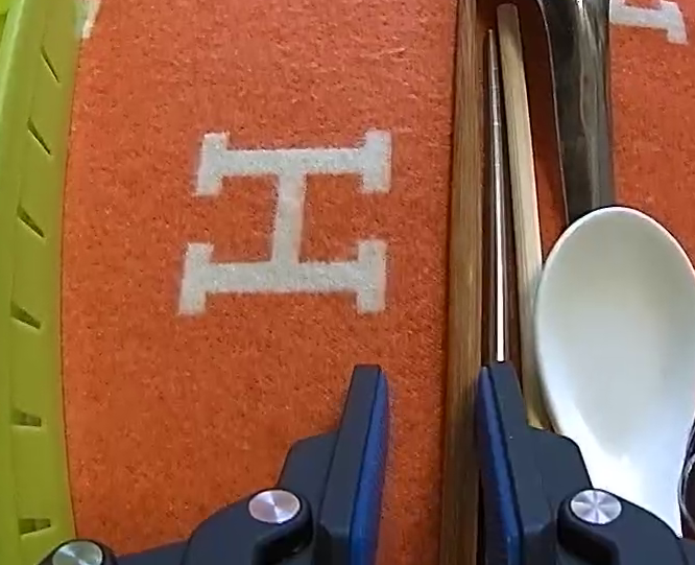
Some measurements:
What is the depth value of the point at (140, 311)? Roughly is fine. ~6 in
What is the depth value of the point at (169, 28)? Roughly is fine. ~6 in
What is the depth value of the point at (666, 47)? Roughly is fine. ~6 in
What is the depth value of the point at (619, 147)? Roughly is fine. ~6 in
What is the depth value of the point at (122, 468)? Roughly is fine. ~5 in
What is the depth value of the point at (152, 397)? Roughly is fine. ~5 in
